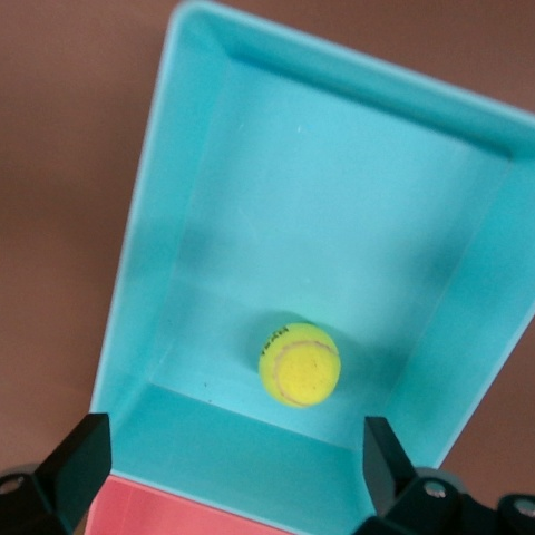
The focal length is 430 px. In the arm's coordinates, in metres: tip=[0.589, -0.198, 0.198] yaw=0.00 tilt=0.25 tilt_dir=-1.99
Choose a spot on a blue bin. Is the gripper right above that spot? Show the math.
Blue bin: pixel (149, 223)
Spot straight below the gripper: (277, 262)
Error right in the picture: about -0.078 m
Error up in the picture: about 0.046 m
Picture right, in the arm's axes = (cos(yaw), sin(yaw)) = (cos(0.00), sin(0.00)) = (1.000, 0.000)
Picture up, in the arm's axes = (-sin(yaw), cos(yaw)) = (0.000, 1.000)
Move = error right * picture right + error up * picture up = -0.078 * (1.000, 0.000) + 0.046 * (0.000, 1.000) = (-0.078, 0.046) m
Target = tip + move = (0.589, -0.198) + (-0.078, 0.046) = (0.511, -0.152) m
Distance to move = sqrt((-0.078)^2 + 0.046^2) = 0.091 m
Lined up (within 0.02 m)? 0.091 >= 0.02, so no
